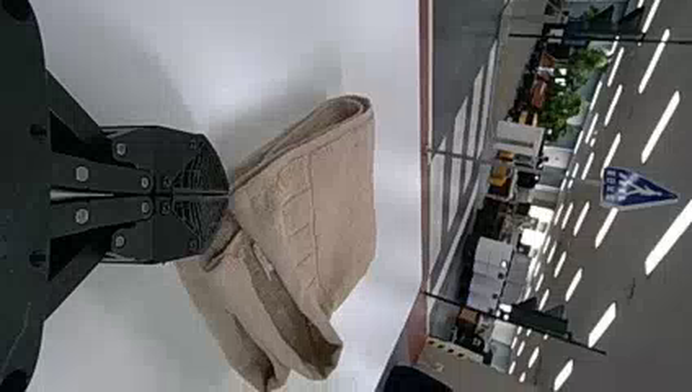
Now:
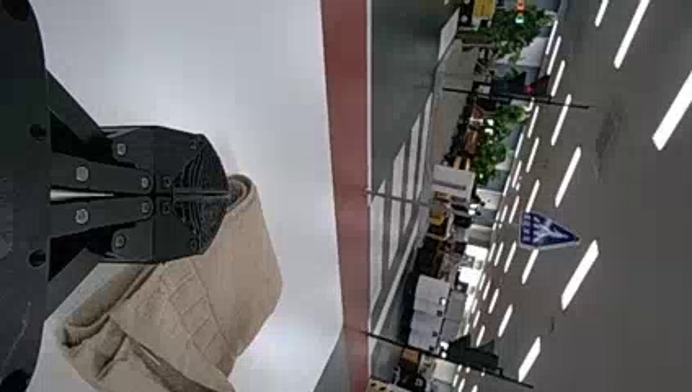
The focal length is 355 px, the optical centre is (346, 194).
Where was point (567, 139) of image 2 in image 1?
[659, 84]
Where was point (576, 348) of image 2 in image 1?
[662, 317]
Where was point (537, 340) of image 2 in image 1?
[612, 306]
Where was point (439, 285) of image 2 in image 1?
[501, 247]
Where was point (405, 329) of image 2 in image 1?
[464, 290]
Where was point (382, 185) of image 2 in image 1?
[443, 143]
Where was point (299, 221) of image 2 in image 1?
[388, 166]
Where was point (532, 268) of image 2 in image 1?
[608, 230]
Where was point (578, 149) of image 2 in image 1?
[676, 94]
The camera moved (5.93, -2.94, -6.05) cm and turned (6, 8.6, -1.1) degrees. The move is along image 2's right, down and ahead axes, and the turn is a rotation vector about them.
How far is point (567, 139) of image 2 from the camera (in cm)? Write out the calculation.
Same point in image 1: (659, 84)
Lens distortion: small
With the camera's turn undone = (659, 84) rotated by (-6, -8.6, 1.1) degrees = (570, 138)
Parallax in x = 570 - 567 = 3 px, too small to triangulate
Estimated depth ≈ 731.4 cm
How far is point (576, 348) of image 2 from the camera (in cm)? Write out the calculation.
Same point in image 1: (662, 317)
Lens distortion: small
With the camera's turn undone = (662, 317) rotated by (-6, -8.6, 1.1) degrees = (585, 349)
Parallax in x = 585 - 576 = 9 px, too small to triangulate
Estimated depth ≈ 456.6 cm
